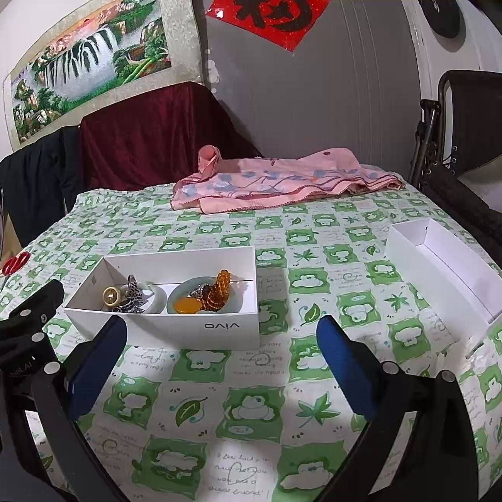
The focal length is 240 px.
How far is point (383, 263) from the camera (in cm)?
24.3
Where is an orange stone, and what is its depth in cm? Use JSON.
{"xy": [187, 305], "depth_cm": 22.9}
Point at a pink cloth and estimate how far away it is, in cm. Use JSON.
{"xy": [277, 185], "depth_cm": 45.7}
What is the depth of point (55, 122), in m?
0.77
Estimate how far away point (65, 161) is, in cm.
75.6
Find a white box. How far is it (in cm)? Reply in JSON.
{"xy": [161, 334], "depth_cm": 18.7}
